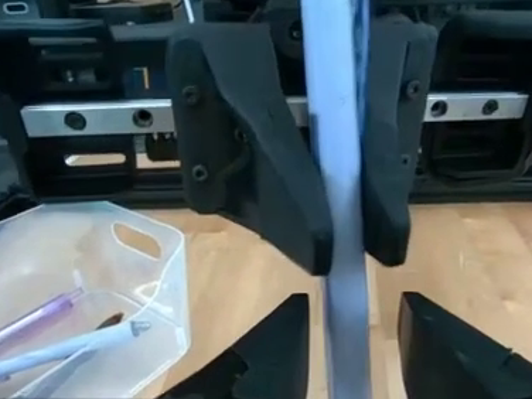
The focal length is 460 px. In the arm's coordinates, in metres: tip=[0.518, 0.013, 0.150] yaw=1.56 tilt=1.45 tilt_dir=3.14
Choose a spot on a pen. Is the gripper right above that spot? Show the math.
Pen: at (337, 258)
Spot straight below the gripper: (357, 314)
Gap right in the picture ≈ -0.005 m
Gap up in the picture ≈ -0.002 m
Picture right, in the arm's axes = (cos(yaw), sin(yaw)) = (cos(1.56), sin(1.56)) = (0.011, 1.000)
Picture up, in the arm's axes = (-sin(yaw), cos(yaw)) = (-1.000, 0.011)
Move = gap right × picture right + gap up × picture up = -0.005 × (0.011, 1.000) + (-0.002) × (-1.000, 0.011) = (0.002, -0.005) m
Goal = tip + move = (0.518, 0.013) + (0.002, -0.005) = (0.520, 0.008) m
Length of the move = √(0.002² + (-0.005)²) = 0.005 m
Lined up (within 0.02 m)? 0.005 < 0.02, so yes
